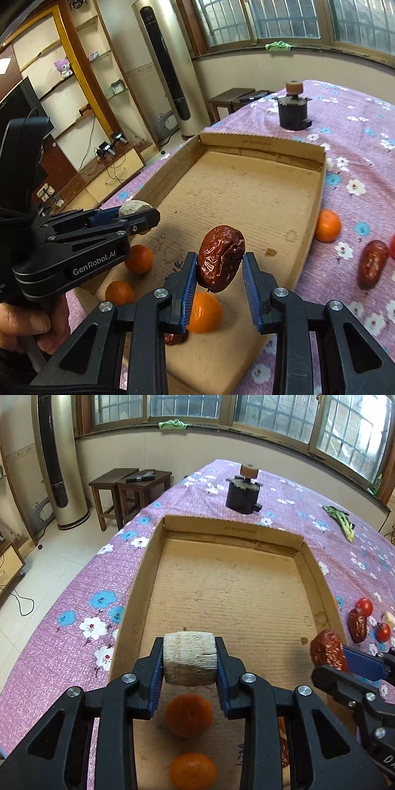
Relative to the camera, the dark date seen at (176, 337) sits at a depth of 0.125 m.
The depth of the wrinkled red date seen at (220, 258) is 0.107 m.
The distance separating the dark date seen at (176, 337) and the wrinkled red date seen at (220, 258) is roughly 0.089 m.
Of pixel (162, 316) and pixel (125, 212), nearest the camera position is pixel (162, 316).
Looking through the camera, pixel (372, 205) is about 0.152 m away.
Pixel (161, 140) is at a depth of 2.185 m.
The depth at pixel (304, 313) is 0.054 m.
Looking at pixel (221, 174) and pixel (224, 126), the camera sits closer to pixel (221, 174).
